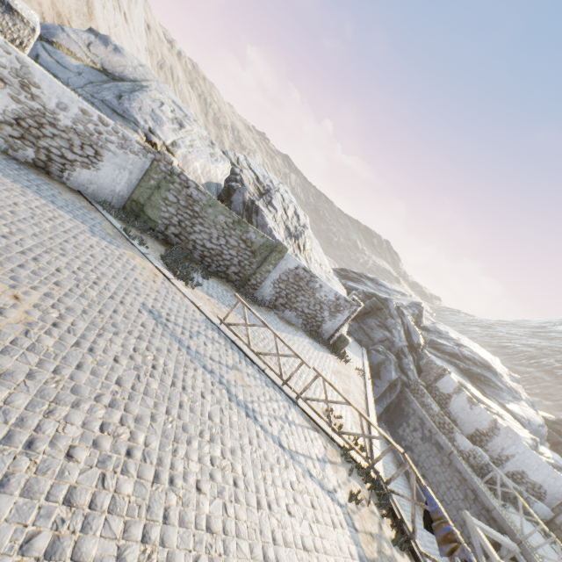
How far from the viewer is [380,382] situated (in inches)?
856

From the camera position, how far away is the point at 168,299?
28.9 ft

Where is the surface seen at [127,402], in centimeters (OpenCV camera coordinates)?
(-273, 217, 500)

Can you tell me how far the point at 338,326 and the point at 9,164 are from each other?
51.5 feet

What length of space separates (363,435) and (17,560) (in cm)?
788

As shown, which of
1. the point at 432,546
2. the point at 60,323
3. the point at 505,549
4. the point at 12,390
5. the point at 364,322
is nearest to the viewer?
the point at 12,390

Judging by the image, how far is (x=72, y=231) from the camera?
328 inches

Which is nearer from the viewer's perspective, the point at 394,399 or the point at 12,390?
the point at 12,390

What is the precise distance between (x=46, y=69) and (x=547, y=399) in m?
114

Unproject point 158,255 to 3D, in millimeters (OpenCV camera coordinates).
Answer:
(-4819, -985, 11055)

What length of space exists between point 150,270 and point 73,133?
573 cm

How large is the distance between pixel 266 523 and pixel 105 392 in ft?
11.8

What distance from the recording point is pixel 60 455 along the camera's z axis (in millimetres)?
3721

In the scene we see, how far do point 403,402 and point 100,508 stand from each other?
22.3m

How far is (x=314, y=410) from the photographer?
883 cm

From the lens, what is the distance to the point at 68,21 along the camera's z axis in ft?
80.3

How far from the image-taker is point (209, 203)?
490 inches

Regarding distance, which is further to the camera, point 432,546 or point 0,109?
point 432,546

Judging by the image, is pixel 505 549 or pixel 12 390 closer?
pixel 12 390

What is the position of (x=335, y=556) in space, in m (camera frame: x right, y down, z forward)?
(1.04, 5.19, 5.30)

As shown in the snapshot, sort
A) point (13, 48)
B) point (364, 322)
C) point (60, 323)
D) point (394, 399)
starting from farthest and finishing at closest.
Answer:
point (364, 322) > point (394, 399) > point (13, 48) > point (60, 323)

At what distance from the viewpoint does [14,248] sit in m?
6.21

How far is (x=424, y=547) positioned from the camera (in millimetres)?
12992
